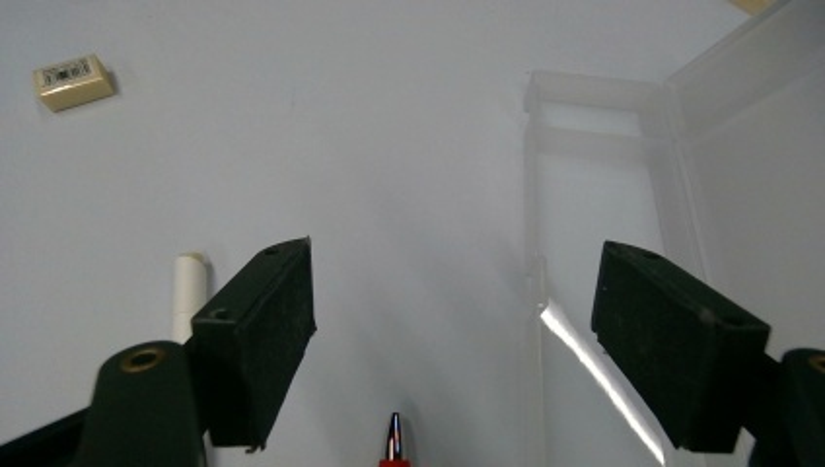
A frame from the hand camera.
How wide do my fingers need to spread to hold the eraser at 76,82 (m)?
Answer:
0.026 metres
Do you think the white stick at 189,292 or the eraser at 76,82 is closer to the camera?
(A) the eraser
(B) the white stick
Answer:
(B)
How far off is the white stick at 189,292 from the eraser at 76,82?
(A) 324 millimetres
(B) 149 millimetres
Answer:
(B)
